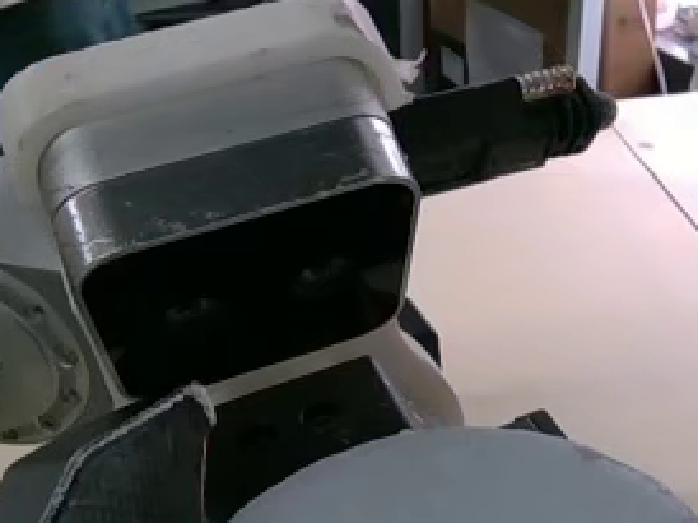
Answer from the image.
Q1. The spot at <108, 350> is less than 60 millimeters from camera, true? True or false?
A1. false

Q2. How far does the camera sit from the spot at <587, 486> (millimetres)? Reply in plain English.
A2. That's 84 millimeters.

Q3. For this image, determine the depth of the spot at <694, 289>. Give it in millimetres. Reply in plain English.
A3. Maybe 475 millimeters.

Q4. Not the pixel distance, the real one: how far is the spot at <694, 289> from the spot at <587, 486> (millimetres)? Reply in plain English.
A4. 418 millimeters

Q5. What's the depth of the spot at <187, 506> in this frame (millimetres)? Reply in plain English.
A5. 95 millimeters.

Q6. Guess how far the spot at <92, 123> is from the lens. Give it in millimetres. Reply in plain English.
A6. The spot at <92, 123> sits about 121 millimeters away.

